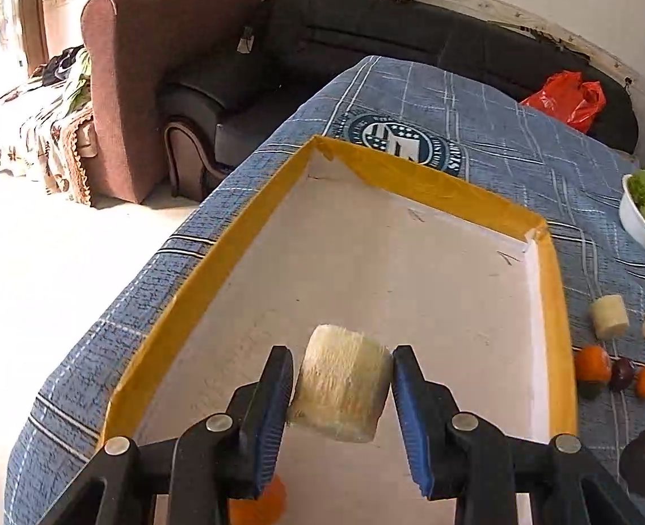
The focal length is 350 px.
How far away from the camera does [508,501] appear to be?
4.9cm

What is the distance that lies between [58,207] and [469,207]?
5.705ft

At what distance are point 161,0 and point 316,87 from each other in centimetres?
75.7

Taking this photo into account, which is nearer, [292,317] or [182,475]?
[182,475]

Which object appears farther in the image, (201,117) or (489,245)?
(201,117)

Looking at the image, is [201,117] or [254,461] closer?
[254,461]

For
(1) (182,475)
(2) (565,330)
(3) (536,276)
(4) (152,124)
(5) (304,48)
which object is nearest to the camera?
(1) (182,475)

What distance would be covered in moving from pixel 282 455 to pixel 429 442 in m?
0.12

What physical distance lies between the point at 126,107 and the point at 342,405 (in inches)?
50.65

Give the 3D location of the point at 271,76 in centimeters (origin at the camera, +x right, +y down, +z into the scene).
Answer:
(-22.3, -77.8, 130.9)

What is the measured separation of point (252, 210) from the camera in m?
0.23

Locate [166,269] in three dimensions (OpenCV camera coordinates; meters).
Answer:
(-0.109, 0.005, 0.226)

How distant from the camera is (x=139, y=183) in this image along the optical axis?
49.87 inches

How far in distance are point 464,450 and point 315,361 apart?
5.7 cm

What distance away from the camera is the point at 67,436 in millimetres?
137

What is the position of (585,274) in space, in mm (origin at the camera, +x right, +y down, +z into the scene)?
(274, 12, 289)

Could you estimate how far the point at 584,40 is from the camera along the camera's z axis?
107.5cm

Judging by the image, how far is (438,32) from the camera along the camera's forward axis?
3.856ft

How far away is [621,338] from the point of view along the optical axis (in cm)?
23.7

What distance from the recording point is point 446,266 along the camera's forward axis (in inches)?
10.53

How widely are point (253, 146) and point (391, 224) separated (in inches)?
37.91

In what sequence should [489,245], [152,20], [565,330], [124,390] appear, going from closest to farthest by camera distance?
[124,390], [565,330], [489,245], [152,20]

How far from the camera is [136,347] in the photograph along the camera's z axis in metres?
0.18
